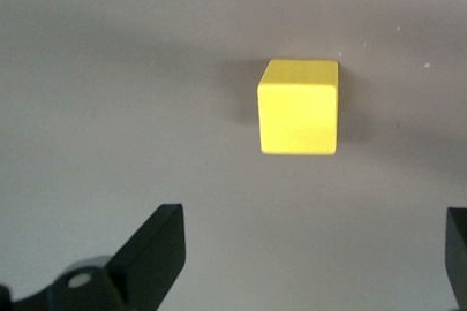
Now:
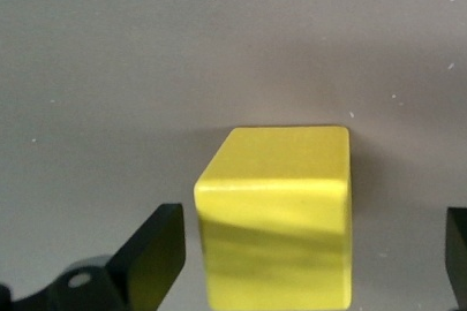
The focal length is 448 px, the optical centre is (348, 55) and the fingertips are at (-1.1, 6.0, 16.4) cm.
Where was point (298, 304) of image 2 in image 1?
[308, 149]
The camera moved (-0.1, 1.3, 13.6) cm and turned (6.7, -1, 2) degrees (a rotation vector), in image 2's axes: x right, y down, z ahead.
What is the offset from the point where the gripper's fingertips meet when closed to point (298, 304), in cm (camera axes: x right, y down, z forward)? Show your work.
In image 1: (308, 149)
Lens distortion: small
With the camera's turn undone = (308, 149) rotated by (-6.7, 1, -2) degrees = (319, 206)
Parallax in y = 206 - 304 = -98 px
Pixels from centre = 206 - 55 = 151 px
Depth = (focal length × move down - pixels from centre × move ahead) / parallax = (448 × 1.3 - 151 × 13.6) / (-98) = (582.4 - 2053.6) / (-98) = -1471.2 / (-98) = 15.0 cm
Right of the camera = (x - centre x) × depth / focal length = (298 - 348) × 15.0 / 448 = -1.7 cm
Down from the camera = (y - centre y) × depth / focal length = (304 - 55) × 15.0 / 448 = 8.3 cm
Offset = (right, down, depth) - fingertips = (-1.7, 8.3, 15.0) - (-1.1, 6.0, 16.4) = (-0.6, 2.3, -1.4) cm
Is that point where the fingertips would close? no
